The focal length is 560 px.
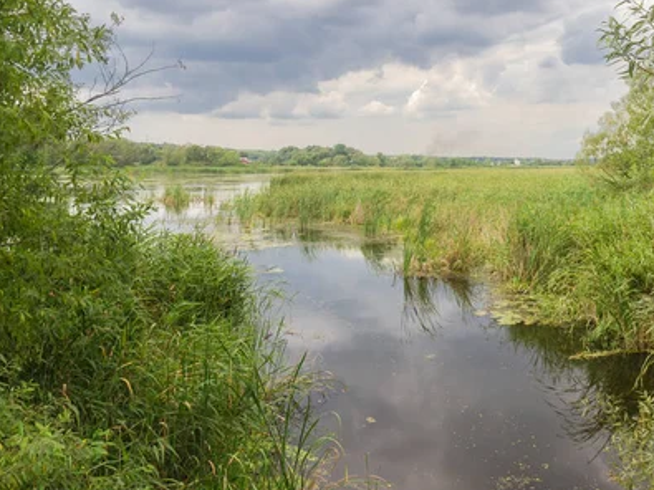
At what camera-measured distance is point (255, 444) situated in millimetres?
3837

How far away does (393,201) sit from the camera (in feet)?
58.4

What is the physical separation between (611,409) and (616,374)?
2.88 feet

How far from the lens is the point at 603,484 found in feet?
13.7

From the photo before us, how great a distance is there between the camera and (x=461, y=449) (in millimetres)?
4800

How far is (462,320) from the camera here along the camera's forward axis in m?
8.27

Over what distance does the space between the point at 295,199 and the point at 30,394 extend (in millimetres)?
15925

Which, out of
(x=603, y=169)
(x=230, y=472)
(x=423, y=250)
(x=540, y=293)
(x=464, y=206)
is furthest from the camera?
(x=603, y=169)

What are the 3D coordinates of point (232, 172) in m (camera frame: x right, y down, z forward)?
(-8.21, -6.32, 49.41)

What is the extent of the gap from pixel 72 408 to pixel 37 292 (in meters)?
0.60

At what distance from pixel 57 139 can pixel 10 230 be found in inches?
24.1

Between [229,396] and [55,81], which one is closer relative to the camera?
[55,81]

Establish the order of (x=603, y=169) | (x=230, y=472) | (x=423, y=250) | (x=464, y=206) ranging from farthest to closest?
(x=603, y=169), (x=464, y=206), (x=423, y=250), (x=230, y=472)

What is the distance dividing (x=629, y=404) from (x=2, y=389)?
5.27 metres

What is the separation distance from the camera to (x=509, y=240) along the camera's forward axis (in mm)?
9471

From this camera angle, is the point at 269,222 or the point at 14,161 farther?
the point at 269,222

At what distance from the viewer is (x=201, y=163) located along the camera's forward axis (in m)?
54.0

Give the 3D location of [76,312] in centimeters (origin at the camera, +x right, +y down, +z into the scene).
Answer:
(-144, 39, 331)

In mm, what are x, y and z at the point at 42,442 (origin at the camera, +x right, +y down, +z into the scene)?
(-1141, 796, 2297)

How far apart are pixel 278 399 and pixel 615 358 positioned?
3.98m

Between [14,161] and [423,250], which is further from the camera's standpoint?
[423,250]

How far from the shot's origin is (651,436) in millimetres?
3804

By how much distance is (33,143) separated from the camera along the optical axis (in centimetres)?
313
